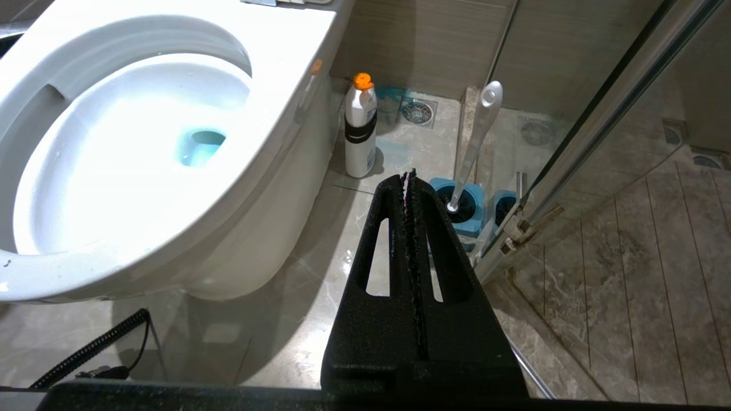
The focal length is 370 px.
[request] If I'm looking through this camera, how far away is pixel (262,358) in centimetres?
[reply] 66.6 cm.
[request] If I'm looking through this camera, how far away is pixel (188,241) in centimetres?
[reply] 37.6 cm.
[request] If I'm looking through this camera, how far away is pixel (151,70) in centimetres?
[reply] 58.4 cm.
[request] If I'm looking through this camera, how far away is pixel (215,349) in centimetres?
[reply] 67.3 cm.
